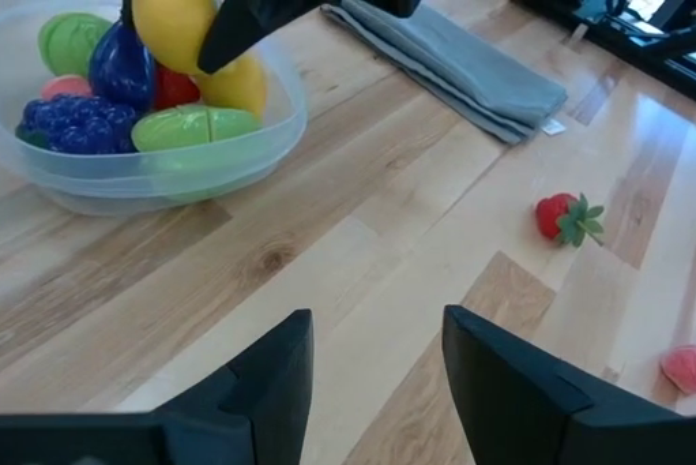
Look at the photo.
Approaching the pink toy ball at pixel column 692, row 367 to sweep it apart from the tupperware: come at it from the left or right, in camera terms? Left
In the picture, if the tupperware slid a little to the right, would the sideways gap between the tupperware and the pink toy ball widen? No
